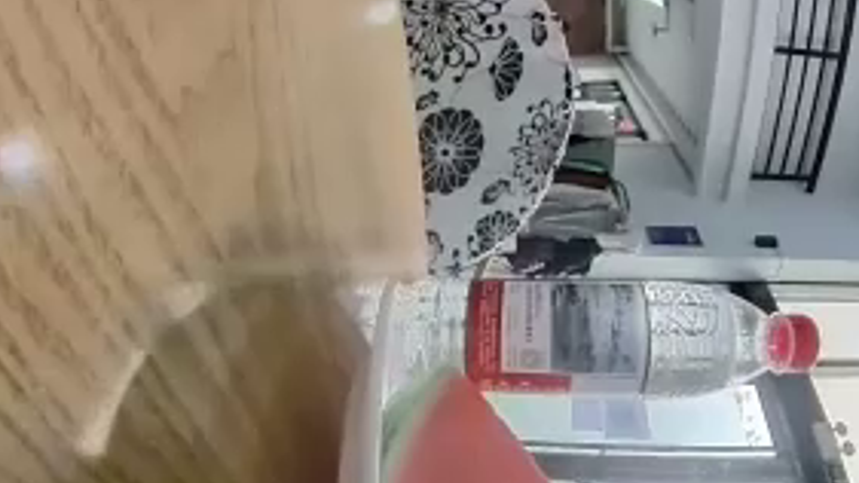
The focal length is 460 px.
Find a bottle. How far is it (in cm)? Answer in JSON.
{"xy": [536, 334], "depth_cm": 20.9}
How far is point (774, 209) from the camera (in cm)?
340.5
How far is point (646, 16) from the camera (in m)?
4.470
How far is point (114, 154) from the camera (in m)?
0.065
